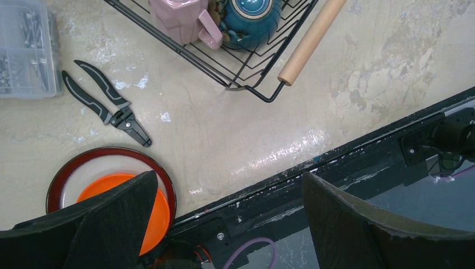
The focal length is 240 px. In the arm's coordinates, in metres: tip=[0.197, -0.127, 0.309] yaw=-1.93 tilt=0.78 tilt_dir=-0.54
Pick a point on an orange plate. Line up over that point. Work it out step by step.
Orange plate: pixel (159, 221)
Going straight down, the gripper lands at: (205, 136)
Error right in the image ≈ -0.083 m
Error up in the image ≈ -0.150 m
Image right, in the arm's axes = (cos(yaw), sin(yaw)) = (cos(-1.93), sin(-1.93)) = (-0.352, -0.936)
Image up, in the arm's axes = (-sin(yaw), cos(yaw)) = (0.936, -0.352)
Move = error right * image right + error up * image up = -0.083 * (-0.352, -0.936) + (-0.150) * (0.936, -0.352) = (-0.111, 0.130) m
Goal = tip + move = (0.197, -0.127) + (-0.111, 0.130) = (0.086, 0.003) m
Distance to move = sqrt((-0.111)^2 + 0.130^2) = 0.171 m
Lined up already (within 0.02 m)? 0.171 >= 0.02, so no
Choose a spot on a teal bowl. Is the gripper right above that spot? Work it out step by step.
Teal bowl: pixel (250, 16)
Going straight down, the gripper lands at: (205, 136)
Error right in the image ≈ 0.057 m
Error up in the image ≈ 0.177 m
Image right, in the arm's axes = (cos(yaw), sin(yaw)) = (cos(-1.93), sin(-1.93)) = (-0.352, -0.936)
Image up, in the arm's axes = (-sin(yaw), cos(yaw)) = (0.936, -0.352)
Move = error right * image right + error up * image up = 0.057 * (-0.352, -0.936) + 0.177 * (0.936, -0.352) = (0.146, -0.116) m
Goal = tip + move = (0.197, -0.127) + (0.146, -0.116) = (0.343, -0.243) m
Distance to move = sqrt(0.146^2 + (-0.116)^2) = 0.186 m
Lined up (within 0.02 m)? 0.186 >= 0.02, so no
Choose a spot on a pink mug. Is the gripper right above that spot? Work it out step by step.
Pink mug: pixel (182, 19)
Going straight down, the gripper lands at: (205, 136)
Error right in the image ≈ -0.035 m
Error up in the image ≈ 0.160 m
Image right, in the arm's axes = (cos(yaw), sin(yaw)) = (cos(-1.93), sin(-1.93)) = (-0.352, -0.936)
Image up, in the arm's axes = (-sin(yaw), cos(yaw)) = (0.936, -0.352)
Move = error right * image right + error up * image up = -0.035 * (-0.352, -0.936) + 0.160 * (0.936, -0.352) = (0.162, -0.024) m
Goal = tip + move = (0.197, -0.127) + (0.162, -0.024) = (0.359, -0.151) m
Distance to move = sqrt(0.162^2 + (-0.024)^2) = 0.164 m
Lined up (within 0.02 m)? 0.164 >= 0.02, so no
